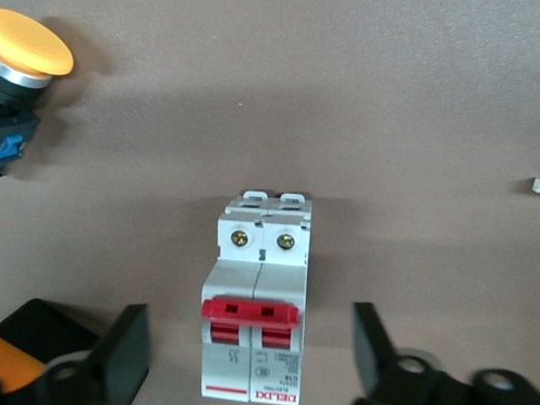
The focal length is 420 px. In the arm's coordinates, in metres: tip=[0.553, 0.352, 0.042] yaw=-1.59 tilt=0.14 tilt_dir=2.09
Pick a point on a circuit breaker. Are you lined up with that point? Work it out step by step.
Circuit breaker: pixel (256, 309)
Where the gripper would land: (250, 317)
Gap right in the picture ~ 0.008 m
Gap up in the picture ~ 0.018 m
Picture right, in the arm's axes = (cos(yaw), sin(yaw)) = (cos(-1.59), sin(-1.59)) = (-0.019, -1.000)
Picture up, in the arm's axes = (-sin(yaw), cos(yaw)) = (1.000, -0.019)
Move = gap right * picture right + gap up * picture up = 0.008 * (-0.019, -1.000) + 0.018 * (1.000, -0.019) = (0.018, -0.008) m
Target = tip + move = (0.553, 0.352) + (0.018, -0.008) = (0.571, 0.344) m
Length of the move = sqrt(0.018**2 + (-0.008)**2) = 0.01970 m
Lined up (within 0.02 m)? 0.01970 < 0.02, so yes
